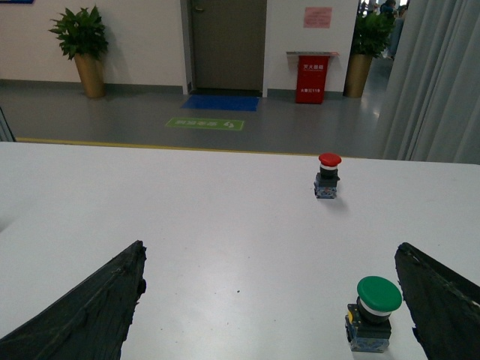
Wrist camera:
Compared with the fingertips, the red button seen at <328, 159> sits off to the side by 137 millimeters to the right.
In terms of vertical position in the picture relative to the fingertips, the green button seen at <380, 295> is further down.
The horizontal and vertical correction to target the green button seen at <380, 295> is 113 millimeters to the right and 142 millimeters down.
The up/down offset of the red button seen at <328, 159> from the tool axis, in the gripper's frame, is 143 millimeters down.
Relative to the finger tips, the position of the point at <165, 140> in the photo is higher.
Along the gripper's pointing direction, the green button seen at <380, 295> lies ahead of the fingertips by 97 millimeters.
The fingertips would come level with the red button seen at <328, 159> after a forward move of 372 millimeters.
